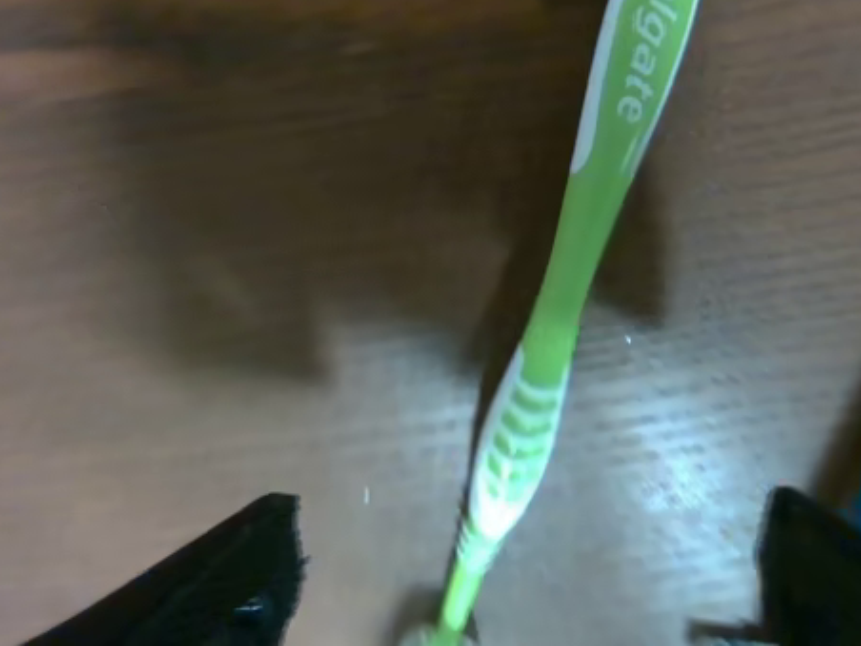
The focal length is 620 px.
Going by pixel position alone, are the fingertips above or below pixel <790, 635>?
Above.
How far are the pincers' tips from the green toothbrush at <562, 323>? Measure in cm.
3.5 cm.
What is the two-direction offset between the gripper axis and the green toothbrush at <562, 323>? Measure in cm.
Right: 0.9 cm and up: 2.0 cm.
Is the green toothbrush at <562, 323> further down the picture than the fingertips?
No.
